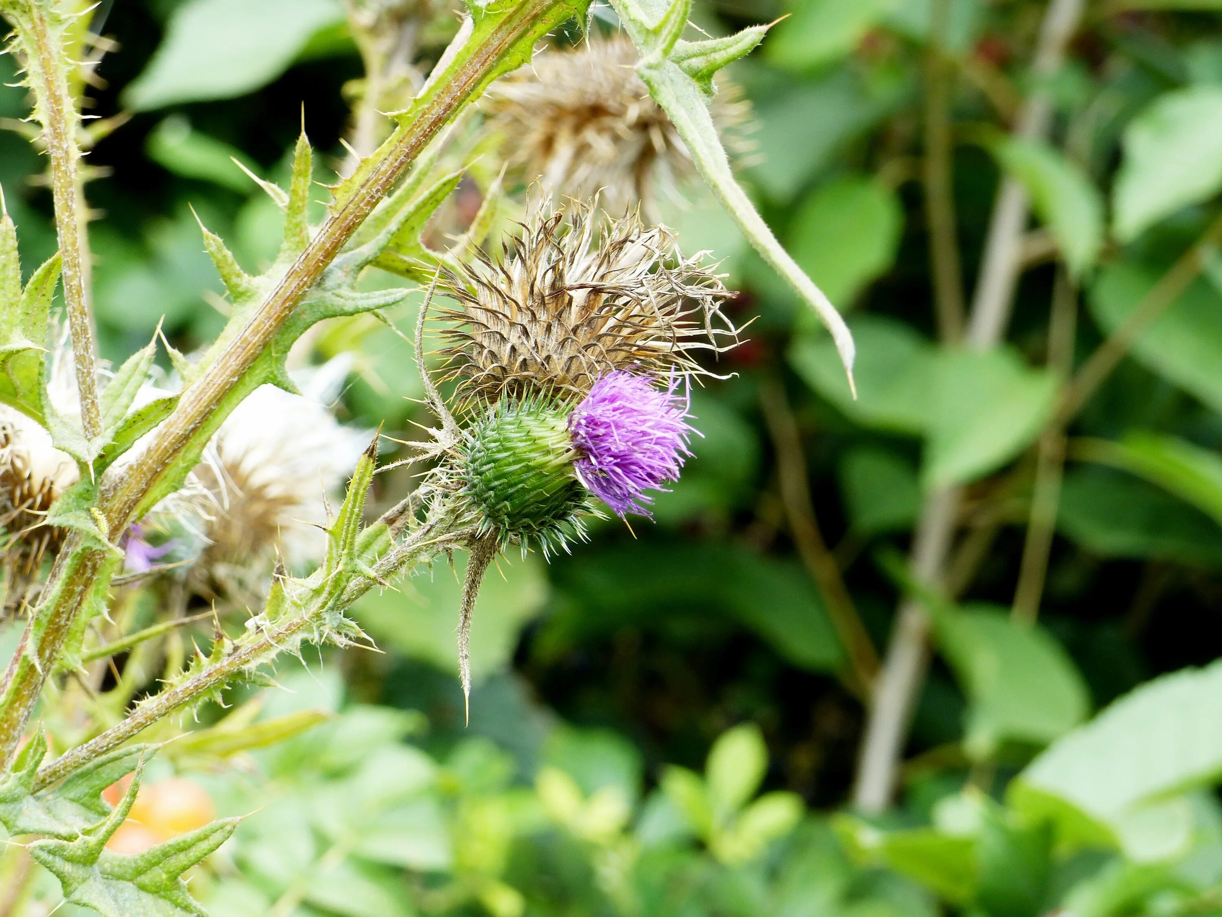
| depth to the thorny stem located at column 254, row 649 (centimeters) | 24 |
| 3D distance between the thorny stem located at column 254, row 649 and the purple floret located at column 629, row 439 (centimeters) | 7 |
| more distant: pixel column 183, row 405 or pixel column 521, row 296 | pixel column 521, row 296 |
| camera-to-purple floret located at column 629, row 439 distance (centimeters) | 27 |
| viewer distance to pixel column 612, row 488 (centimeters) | 27 |
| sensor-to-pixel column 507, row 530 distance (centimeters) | 26 |
